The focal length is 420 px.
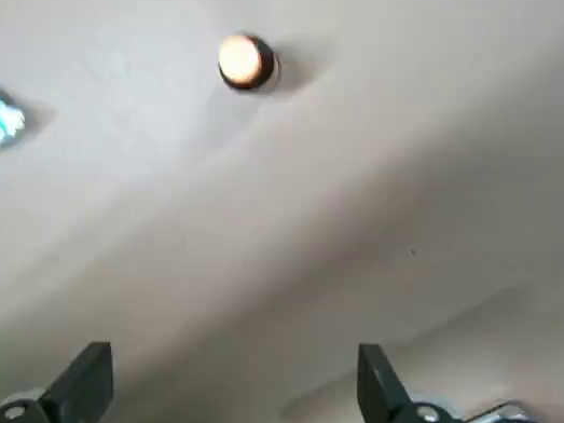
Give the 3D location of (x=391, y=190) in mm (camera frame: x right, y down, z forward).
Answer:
(105, -20, 410)

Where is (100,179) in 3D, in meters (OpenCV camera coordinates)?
(-0.190, -0.033, 0.428)

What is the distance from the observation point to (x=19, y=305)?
18.68 inches

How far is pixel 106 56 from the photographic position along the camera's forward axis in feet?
1.298

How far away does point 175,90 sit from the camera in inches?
15.72

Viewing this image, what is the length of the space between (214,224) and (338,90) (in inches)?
7.10

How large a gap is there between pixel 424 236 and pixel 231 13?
11.02 inches

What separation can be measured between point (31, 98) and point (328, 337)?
1.304 ft

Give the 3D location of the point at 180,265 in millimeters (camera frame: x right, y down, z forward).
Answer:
(-110, 59, 446)

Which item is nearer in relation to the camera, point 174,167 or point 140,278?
point 174,167

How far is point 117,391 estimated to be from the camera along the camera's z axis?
19.49 inches

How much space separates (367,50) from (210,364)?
370 mm

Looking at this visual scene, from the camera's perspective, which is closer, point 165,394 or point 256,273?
point 256,273

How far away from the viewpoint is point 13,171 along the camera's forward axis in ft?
1.417

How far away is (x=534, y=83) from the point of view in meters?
0.377

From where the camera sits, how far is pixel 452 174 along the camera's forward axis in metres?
0.402

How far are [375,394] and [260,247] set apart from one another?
0.322 m

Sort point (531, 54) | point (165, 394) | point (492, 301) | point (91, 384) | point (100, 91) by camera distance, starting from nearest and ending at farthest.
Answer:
point (91, 384) → point (531, 54) → point (100, 91) → point (492, 301) → point (165, 394)

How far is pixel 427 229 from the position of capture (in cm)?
41.7

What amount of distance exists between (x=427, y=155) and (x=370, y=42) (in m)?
0.116

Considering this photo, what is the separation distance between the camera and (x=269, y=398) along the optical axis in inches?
18.96

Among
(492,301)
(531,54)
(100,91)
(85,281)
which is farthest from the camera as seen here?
(85,281)

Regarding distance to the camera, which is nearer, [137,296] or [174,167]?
[174,167]
